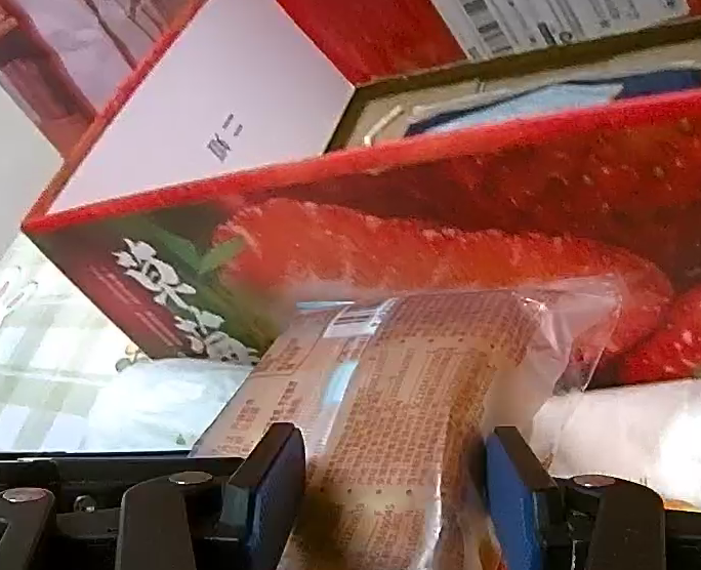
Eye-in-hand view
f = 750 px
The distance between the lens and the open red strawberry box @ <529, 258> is 0.214 m.
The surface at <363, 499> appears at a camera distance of 0.131 m.
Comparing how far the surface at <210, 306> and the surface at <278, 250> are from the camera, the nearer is the surface at <278, 250>.
